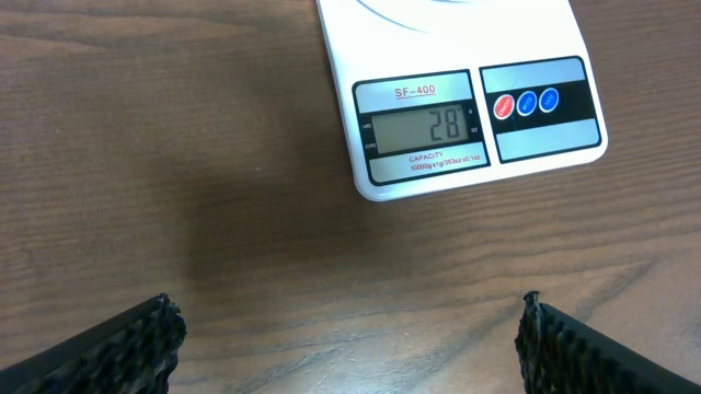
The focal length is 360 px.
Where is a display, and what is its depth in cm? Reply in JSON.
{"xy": [429, 126], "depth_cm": 18.9}
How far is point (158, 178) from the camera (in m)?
0.181
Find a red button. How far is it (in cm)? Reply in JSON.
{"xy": [505, 105], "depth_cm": 19.8}
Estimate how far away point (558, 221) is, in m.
0.206
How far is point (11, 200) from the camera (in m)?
0.170
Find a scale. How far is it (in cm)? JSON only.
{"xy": [463, 76], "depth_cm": 19.6}
